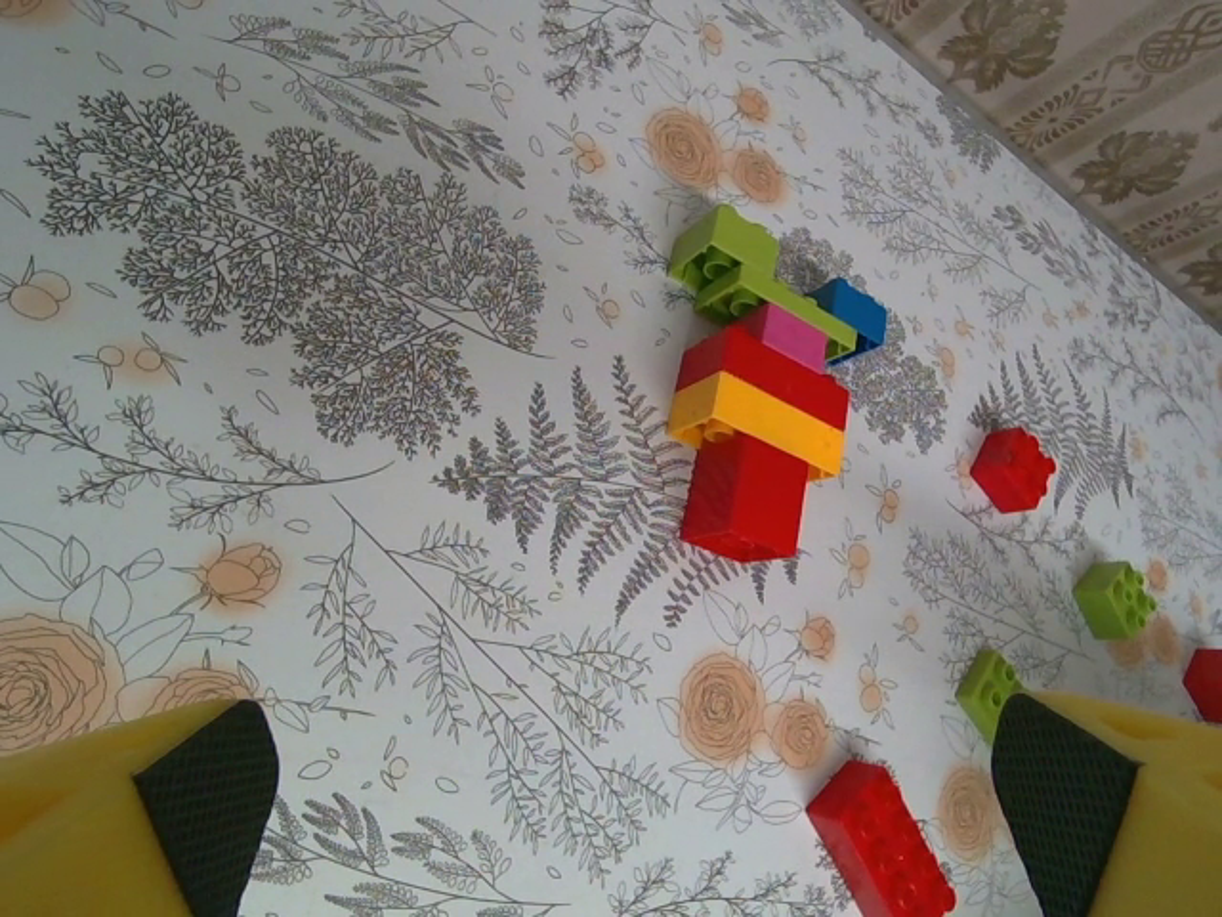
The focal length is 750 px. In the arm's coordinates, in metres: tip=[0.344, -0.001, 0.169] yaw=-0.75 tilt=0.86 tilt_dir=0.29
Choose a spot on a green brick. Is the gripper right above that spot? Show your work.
Green brick: at (1114, 602)
Spot straight below the gripper: (372, 693)
Error right in the image ≈ 0.379 m
Error up in the image ≈ 0.033 m
Image right, in the arm's axes = (cos(yaw), sin(yaw)) = (cos(-0.75), sin(-0.75)) = (0.732, -0.682)
Image up, in the arm's axes = (-sin(yaw), cos(yaw)) = (0.682, 0.732)
Move = error right * image right + error up * image up = 0.379 * (0.732, -0.682) + 0.033 * (0.682, 0.732) = (0.300, -0.234) m
New position = tip + move = (0.344, -0.001) + (0.300, -0.234) = (0.644, -0.235) m
Distance to move = sqrt(0.300^2 + (-0.234)^2) = 0.380 m
Lined up (within 0.02 m)? 0.380 >= 0.02, so no
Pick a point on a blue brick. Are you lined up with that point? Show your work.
Blue brick: at (854, 306)
Spot straight below the gripper: (372, 693)
Error right in the image ≈ 0.182 m
Error up in the image ≈ 0.153 m
Image right, in the arm's axes = (cos(yaw), sin(yaw)) = (cos(-0.75), sin(-0.75)) = (0.732, -0.682)
Image up, in the arm's axes = (-sin(yaw), cos(yaw)) = (0.682, 0.732)
Move = error right * image right + error up * image up = 0.182 * (0.732, -0.682) + 0.153 * (0.682, 0.732) = (0.238, -0.012) m
New position = tip + move = (0.344, -0.001) + (0.238, -0.012) = (0.582, -0.013) m
Distance to move = sqrt(0.238^2 + (-0.012)^2) = 0.238 m
Lined up (within 0.02 m)? 0.238 >= 0.02, so no
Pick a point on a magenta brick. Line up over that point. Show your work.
Magenta brick: at (774, 325)
Spot straight below the gripper: (372, 693)
Error right in the image ≈ 0.137 m
Error up in the image ≈ 0.135 m
Image right, in the arm's axes = (cos(yaw), sin(yaw)) = (cos(-0.75), sin(-0.75)) = (0.732, -0.682)
Image up, in the arm's axes = (-sin(yaw), cos(yaw)) = (0.682, 0.732)
Move = error right * image right + error up * image up = 0.137 * (0.732, -0.682) + 0.135 * (0.682, 0.732) = (0.192, 0.005) m
New position = tip + move = (0.344, -0.001) + (0.192, 0.005) = (0.536, 0.004) m
Distance to move = sqrt(0.192^2 + 0.005^2) = 0.192 m
Lined up to begin with (within 0.02 m)? 0.192 >= 0.02, so no
